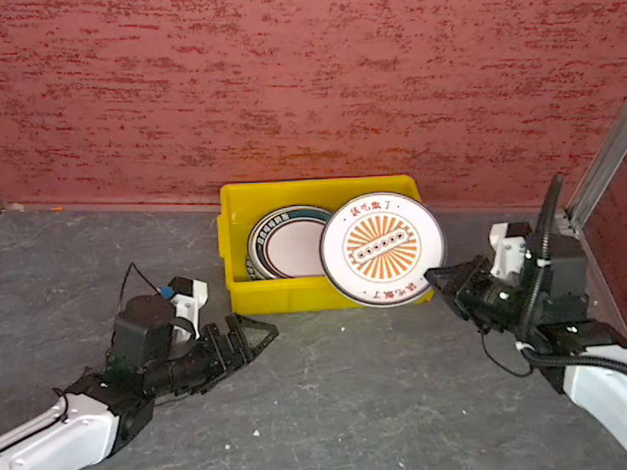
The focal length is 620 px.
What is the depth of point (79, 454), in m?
0.590
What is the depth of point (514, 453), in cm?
92.9
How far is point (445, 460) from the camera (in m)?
0.921
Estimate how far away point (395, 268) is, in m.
0.895
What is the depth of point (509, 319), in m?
0.737
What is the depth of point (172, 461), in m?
0.908
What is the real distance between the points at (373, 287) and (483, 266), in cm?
16.4
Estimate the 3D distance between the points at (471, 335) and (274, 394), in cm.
36.4
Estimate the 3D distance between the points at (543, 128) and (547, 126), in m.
0.008
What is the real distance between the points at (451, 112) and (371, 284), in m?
0.415
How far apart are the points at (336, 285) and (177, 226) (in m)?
0.447
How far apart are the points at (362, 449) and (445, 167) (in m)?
0.586
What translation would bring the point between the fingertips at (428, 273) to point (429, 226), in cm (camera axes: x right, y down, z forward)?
1.1, -6.9, 3.2
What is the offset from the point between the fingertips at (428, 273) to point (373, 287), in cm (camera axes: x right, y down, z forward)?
-7.5, 2.0, 1.3
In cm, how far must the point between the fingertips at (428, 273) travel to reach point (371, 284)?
8.1
